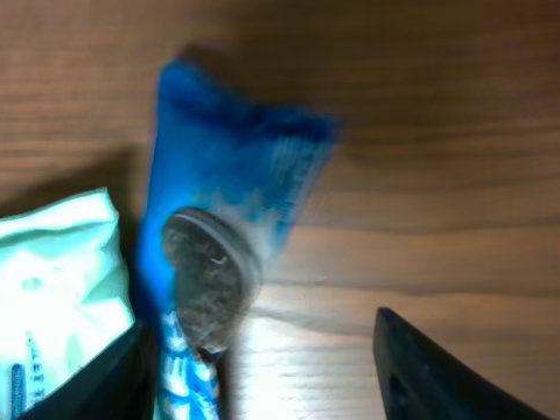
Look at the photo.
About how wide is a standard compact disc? A standard compact disc is about 12 centimetres across.
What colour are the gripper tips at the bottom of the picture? The gripper tips are black.
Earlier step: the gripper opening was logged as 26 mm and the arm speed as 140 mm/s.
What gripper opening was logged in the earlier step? The gripper opening was logged as 26 mm.
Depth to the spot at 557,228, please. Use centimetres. 15.5 cm.
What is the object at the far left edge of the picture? A small packet
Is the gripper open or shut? Open
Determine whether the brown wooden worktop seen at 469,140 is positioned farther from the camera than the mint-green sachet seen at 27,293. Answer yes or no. Yes.
